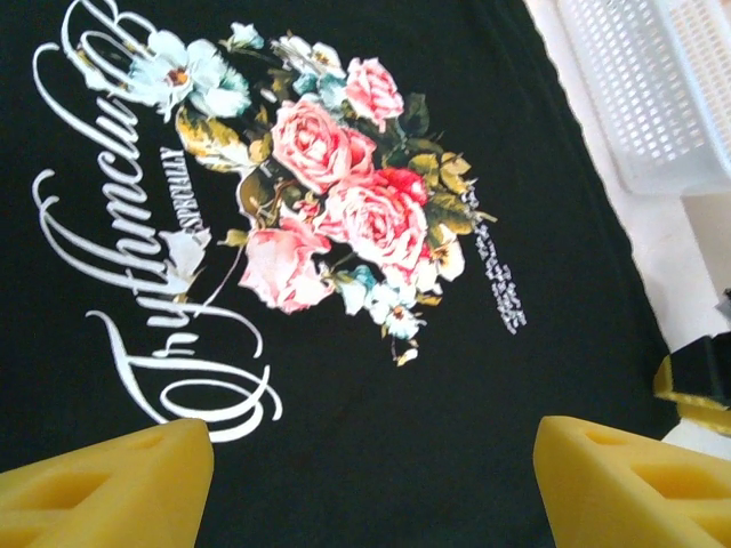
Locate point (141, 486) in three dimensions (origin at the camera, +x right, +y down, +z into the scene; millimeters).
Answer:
(-34, 33, 68)

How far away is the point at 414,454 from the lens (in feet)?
0.820

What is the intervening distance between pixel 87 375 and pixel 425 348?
17.9cm

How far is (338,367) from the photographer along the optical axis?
0.791ft

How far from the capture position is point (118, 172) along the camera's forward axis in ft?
0.678

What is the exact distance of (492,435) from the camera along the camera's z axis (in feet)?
0.942

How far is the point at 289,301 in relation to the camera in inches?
9.31

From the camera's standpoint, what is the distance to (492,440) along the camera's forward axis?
0.286 meters

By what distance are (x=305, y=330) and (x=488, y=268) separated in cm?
16.0

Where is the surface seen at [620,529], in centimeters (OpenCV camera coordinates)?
(3.7, 3.7, 6.4)

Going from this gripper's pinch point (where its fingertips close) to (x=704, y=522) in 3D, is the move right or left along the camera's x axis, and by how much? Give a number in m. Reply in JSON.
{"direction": "right", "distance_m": 0.042}

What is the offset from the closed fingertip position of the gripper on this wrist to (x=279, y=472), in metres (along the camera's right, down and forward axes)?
(-0.042, 0.057, 0.113)

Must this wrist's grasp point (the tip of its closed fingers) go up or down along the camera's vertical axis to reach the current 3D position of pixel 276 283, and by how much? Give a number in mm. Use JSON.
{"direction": "up", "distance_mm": 29}

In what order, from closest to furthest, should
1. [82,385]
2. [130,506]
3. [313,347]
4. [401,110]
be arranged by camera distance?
[130,506] → [82,385] → [313,347] → [401,110]

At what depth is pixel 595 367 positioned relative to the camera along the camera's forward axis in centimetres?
37.4

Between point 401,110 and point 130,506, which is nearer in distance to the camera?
point 130,506

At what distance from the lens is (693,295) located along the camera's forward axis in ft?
1.765

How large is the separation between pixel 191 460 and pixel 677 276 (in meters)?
0.599

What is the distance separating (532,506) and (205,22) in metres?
0.359

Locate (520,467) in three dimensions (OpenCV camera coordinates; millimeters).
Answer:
(100, 127, 291)

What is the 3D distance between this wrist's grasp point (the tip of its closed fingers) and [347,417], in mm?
148

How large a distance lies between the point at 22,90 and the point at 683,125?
525 mm

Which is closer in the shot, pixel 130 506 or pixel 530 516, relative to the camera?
pixel 130 506

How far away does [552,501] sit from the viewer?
0.286 ft

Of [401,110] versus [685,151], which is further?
[685,151]

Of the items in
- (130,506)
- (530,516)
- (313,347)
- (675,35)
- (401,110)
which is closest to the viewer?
(130,506)

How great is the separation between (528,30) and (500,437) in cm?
43.4
